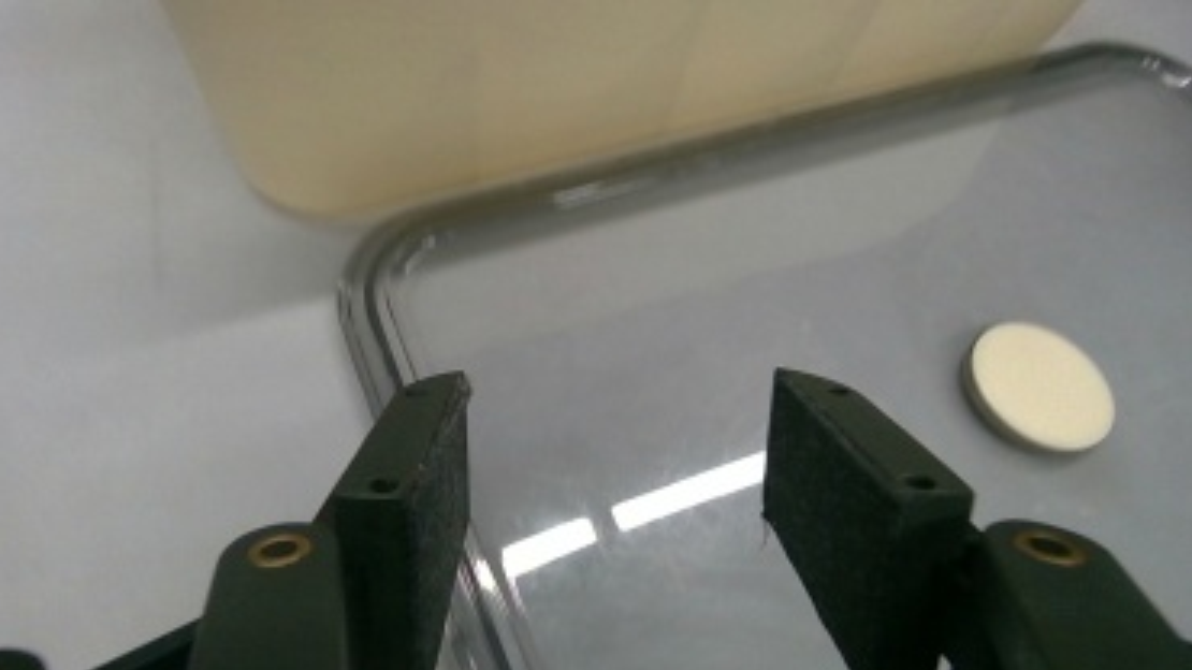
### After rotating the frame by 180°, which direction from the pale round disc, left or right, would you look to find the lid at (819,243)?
right

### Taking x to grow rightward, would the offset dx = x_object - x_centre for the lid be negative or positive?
positive

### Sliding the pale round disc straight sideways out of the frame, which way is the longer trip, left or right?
left

